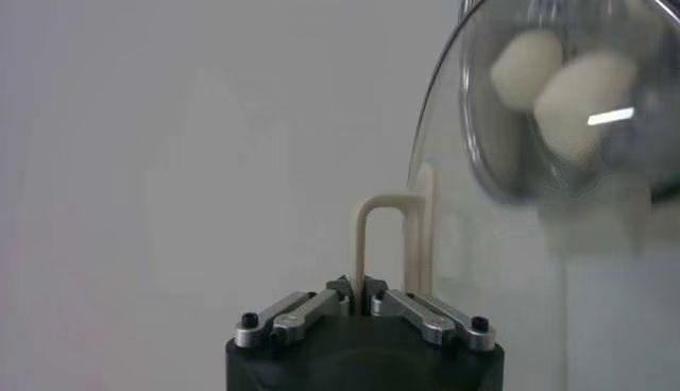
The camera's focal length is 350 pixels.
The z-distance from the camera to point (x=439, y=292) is 560mm.
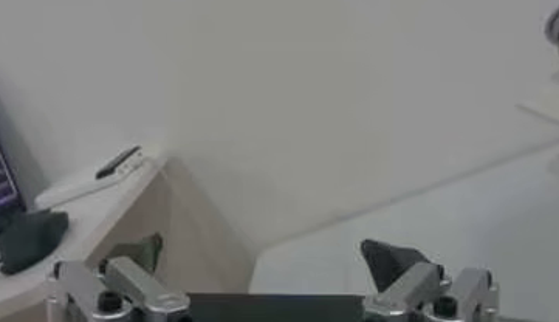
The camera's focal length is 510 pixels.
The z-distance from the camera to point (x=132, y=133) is 758mm.
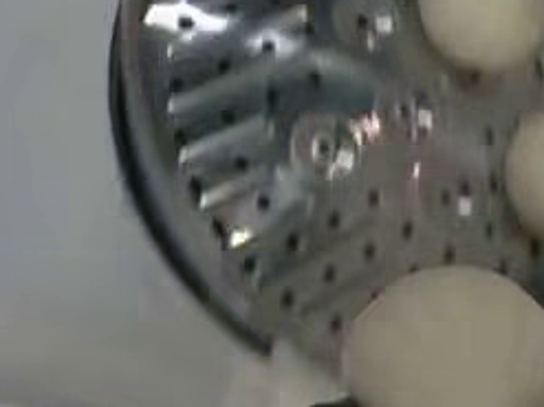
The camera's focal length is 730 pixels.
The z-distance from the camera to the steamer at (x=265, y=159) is 365mm.
